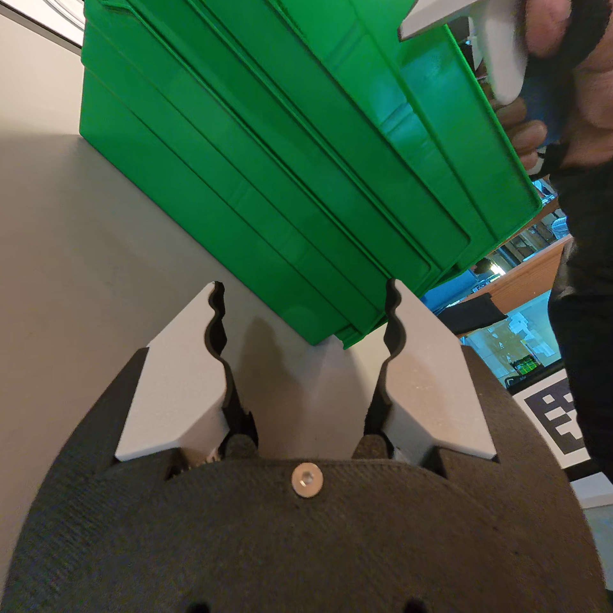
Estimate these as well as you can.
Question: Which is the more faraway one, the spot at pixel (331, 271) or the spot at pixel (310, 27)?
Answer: The spot at pixel (331, 271)

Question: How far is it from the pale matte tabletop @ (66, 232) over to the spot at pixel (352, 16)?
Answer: 0.196 m

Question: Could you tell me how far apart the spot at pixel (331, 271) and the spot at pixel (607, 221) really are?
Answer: 0.206 m

